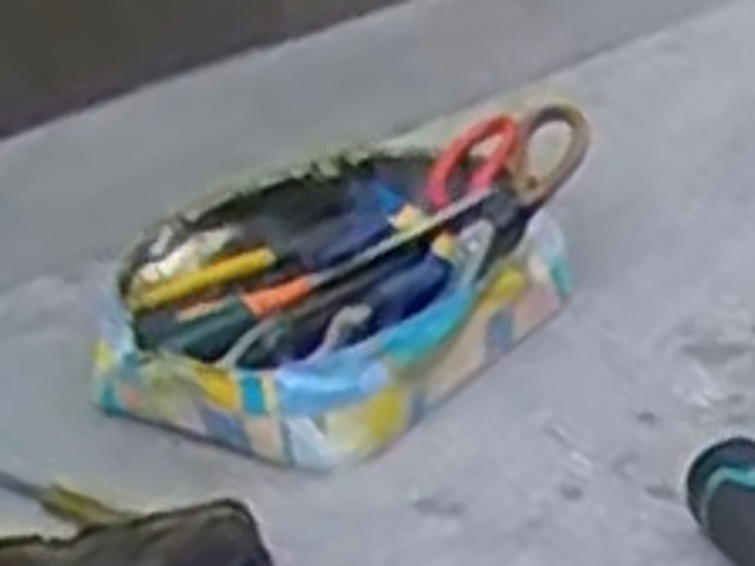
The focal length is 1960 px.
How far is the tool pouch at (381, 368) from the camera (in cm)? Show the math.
Opposite edges: (90, 387), (569, 293)
Actual size ≈ 29.6 cm
Size in pixels = √((569 - 90)² + (387 - 293)²) = 488 px
Distance from the camera = focal length · actual size / size in pixels = 1960 · 29.6 / 488 = 118.9 cm
